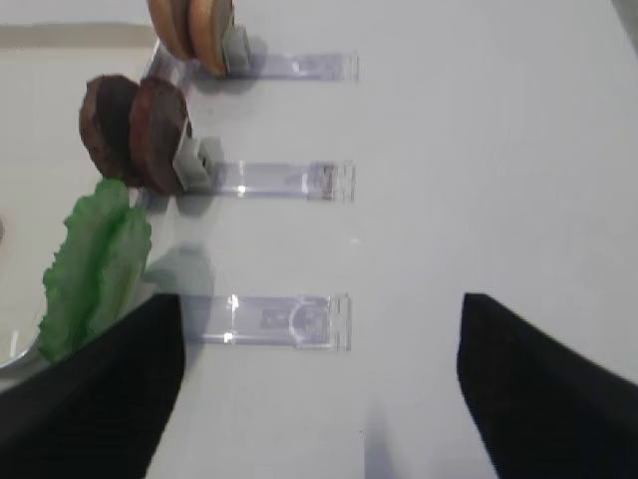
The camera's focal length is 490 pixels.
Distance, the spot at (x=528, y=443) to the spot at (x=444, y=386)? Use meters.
roughly 0.237 meters
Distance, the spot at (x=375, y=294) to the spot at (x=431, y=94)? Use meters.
roughly 0.216 meters
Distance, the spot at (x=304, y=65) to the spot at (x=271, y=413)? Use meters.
roughly 0.335 meters
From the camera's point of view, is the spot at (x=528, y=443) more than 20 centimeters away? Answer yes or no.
no
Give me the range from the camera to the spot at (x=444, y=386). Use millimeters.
The camera is 310 millimeters from the spot at (x=444, y=386).
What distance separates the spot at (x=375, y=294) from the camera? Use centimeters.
It's roughly 34.7 centimeters from the lens.
